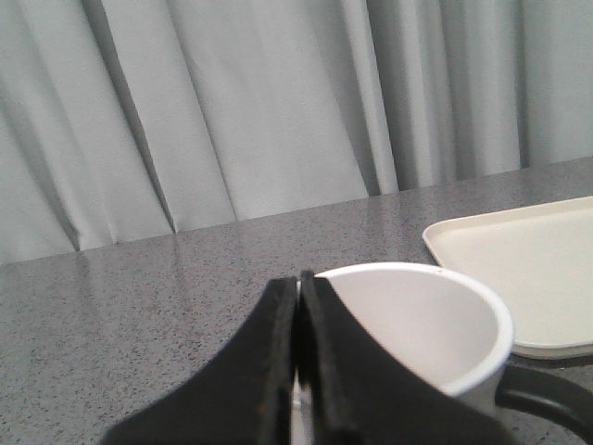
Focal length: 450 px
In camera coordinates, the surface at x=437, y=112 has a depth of 25.1 inches.
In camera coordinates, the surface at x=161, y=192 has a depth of 25.0 inches.
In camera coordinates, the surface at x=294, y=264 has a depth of 17.9 inches.
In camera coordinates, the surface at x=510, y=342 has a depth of 5.2 inches.
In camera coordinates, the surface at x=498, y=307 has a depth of 5.9 inches.
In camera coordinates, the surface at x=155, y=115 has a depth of 23.0 inches.
